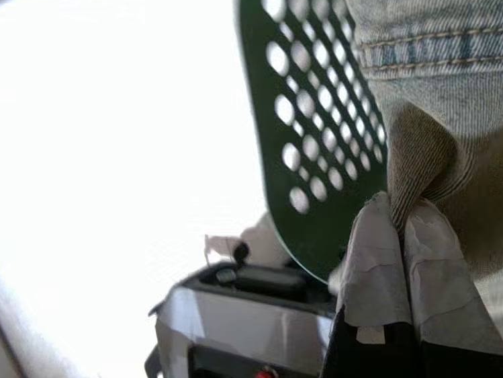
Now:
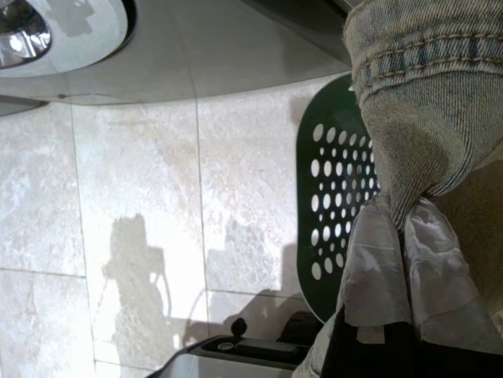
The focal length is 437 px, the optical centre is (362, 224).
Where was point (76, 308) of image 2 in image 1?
[101, 223]
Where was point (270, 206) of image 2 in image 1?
hidden
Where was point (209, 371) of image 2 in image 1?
[210, 306]
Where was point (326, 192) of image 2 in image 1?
[303, 91]
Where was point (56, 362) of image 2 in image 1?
[98, 274]
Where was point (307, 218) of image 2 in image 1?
[273, 128]
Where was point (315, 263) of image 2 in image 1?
[296, 189]
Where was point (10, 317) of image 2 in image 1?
[48, 233]
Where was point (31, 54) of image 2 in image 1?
out of view
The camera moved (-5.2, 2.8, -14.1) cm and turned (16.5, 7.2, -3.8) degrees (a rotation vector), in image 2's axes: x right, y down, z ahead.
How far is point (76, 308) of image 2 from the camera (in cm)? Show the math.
In image 1: (101, 223)
Lens distortion: small
Corrected for the turn = (101, 223) rotated by (-16.5, -7.2, 3.8) degrees = (4, 336)
Parallax in x = 4 - 76 = -72 px
Pixels from centre = 4 - 362 = -358 px
Depth = (focal length * move right - pixels from centre * move ahead) / parallax = (437 * (-5.2) - (-358) * (-14.1)) / (-72) = (-2272.4 - 5047.8) / (-72) = -7320.2 / (-72) = 101.7 cm
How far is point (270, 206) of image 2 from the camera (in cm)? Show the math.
In image 1: hidden, so can't triangulate
Estimated depth: about 81.8 cm
